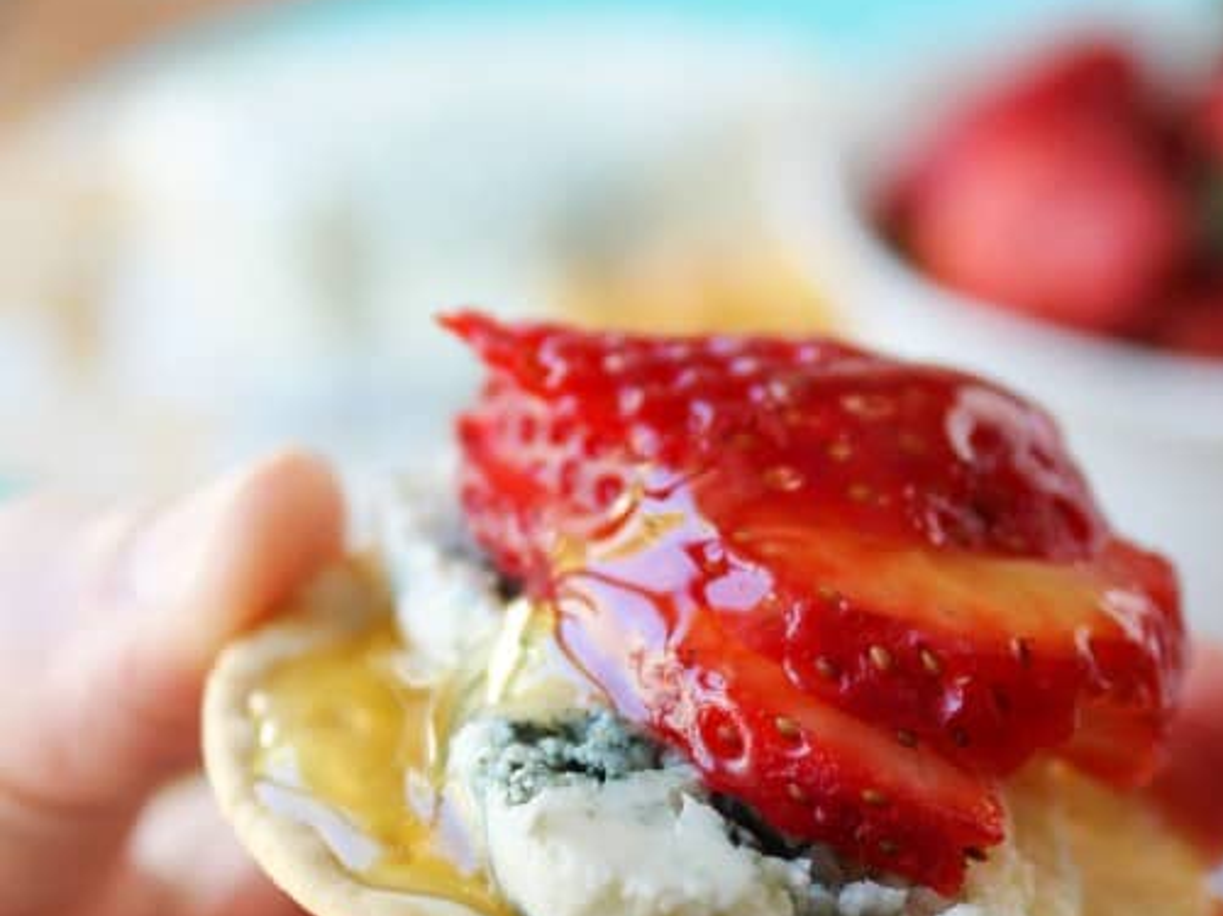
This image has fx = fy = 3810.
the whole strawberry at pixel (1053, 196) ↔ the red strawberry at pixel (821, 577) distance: 0.213 meters.
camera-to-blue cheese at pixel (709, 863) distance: 0.224 meters.
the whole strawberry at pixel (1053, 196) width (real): 0.032 meters.
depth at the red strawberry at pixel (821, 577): 0.232 meters.
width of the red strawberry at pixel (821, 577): 0.029 meters.
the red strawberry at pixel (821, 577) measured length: 0.047 meters.
